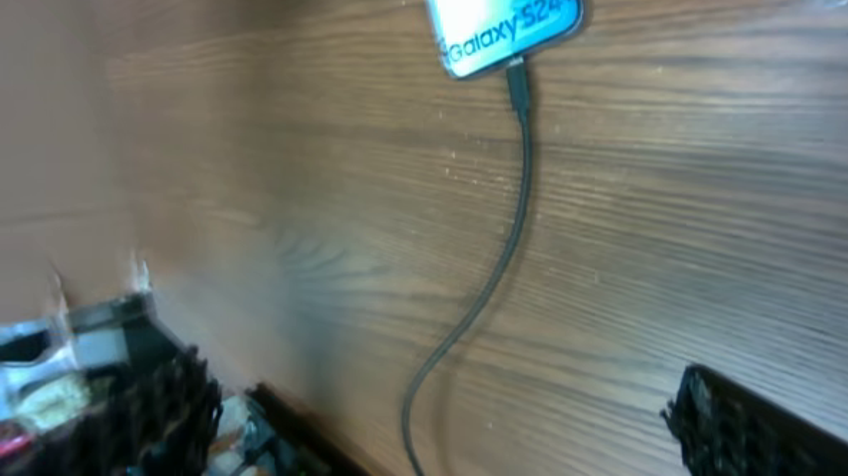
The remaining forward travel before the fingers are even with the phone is fifteen centimetres.
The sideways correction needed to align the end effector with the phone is two centimetres to the right.
